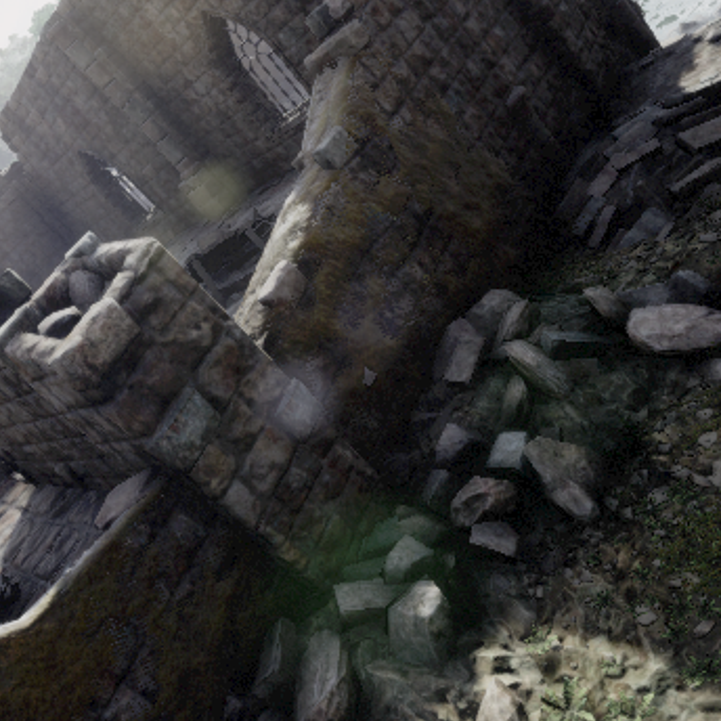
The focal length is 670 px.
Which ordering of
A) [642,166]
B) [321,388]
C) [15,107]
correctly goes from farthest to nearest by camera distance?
[15,107]
[642,166]
[321,388]

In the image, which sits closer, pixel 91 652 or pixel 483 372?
pixel 91 652

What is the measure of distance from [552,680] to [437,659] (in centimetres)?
80

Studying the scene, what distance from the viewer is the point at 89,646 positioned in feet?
17.4

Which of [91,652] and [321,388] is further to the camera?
[321,388]

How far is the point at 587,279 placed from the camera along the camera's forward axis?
8.97 m

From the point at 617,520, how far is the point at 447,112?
5860 millimetres

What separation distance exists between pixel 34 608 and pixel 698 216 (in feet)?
28.0

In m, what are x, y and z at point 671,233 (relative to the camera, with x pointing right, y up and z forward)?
(3.77, 1.64, 8.93)

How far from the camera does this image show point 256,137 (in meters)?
16.3

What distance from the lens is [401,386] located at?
8.09 m

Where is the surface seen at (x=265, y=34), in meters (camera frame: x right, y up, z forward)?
(-2.05, 7.08, 13.68)

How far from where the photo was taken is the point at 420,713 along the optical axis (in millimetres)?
5371

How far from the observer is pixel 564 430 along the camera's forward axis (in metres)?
6.91

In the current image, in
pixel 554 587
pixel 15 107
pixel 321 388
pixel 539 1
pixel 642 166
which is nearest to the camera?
pixel 554 587

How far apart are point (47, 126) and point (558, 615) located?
2036cm

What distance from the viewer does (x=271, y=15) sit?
13296 mm

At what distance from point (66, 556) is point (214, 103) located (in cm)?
1163

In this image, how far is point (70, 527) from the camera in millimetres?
9451

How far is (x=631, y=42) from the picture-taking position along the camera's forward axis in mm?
13486

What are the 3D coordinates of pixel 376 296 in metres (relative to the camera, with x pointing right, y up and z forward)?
(0.14, 0.77, 7.87)

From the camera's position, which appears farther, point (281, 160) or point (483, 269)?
point (281, 160)

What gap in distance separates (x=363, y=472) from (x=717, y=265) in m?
4.49
